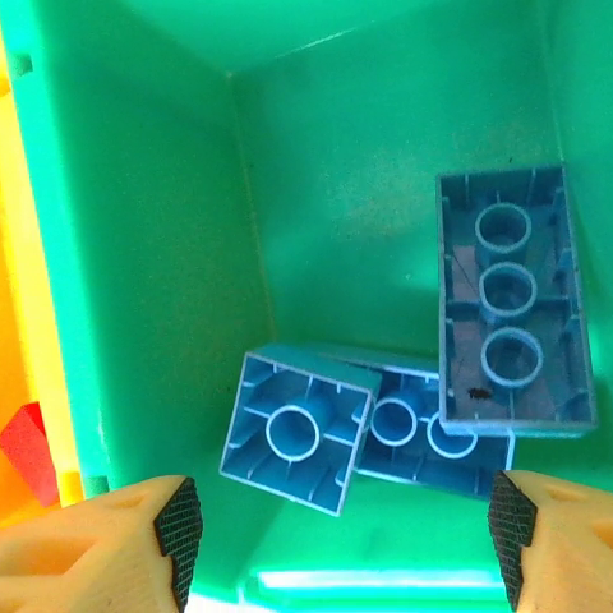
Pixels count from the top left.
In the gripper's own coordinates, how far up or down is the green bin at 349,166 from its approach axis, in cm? up: 4.5 centimetres
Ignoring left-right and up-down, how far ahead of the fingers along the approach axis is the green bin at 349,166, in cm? 9.4 centimetres
